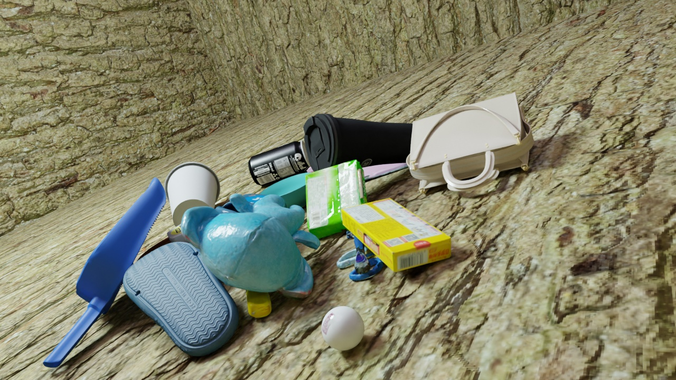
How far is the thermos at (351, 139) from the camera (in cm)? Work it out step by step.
Edge pixels: (304, 142), (410, 142)
True span parallel to the image plane ≈ 19.0 cm
Span in the image = 410 - 304 = 106 px
Focal length ≈ 480 px
Depth = focal length × true span / span in the image = 480 × 19.0 / 106 = 86.0 cm
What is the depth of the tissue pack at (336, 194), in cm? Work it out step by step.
Edge pixels: (335, 165), (335, 233)
True span parallel to the image plane ≈ 10.6 cm
Span in the image = 233 - 165 = 68 px
Depth = focal length × true span / span in the image = 480 × 10.6 / 68 = 74.8 cm
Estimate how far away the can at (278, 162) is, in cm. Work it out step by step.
Edge pixels: (250, 173), (305, 154)
True span parallel to the image plane ≈ 14.6 cm
Span in the image = √((305 - 250)² + (173 - 154)²) = 58 px
Depth = focal length × true span / span in the image = 480 × 14.6 / 58 = 120.8 cm
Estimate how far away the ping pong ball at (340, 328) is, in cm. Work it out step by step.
Edge pixels: (342, 306), (342, 350)
True span parallel to the image plane ≈ 4.2 cm
Span in the image = 350 - 306 = 44 px
Depth = focal length × true span / span in the image = 480 × 4.2 / 44 = 45.8 cm
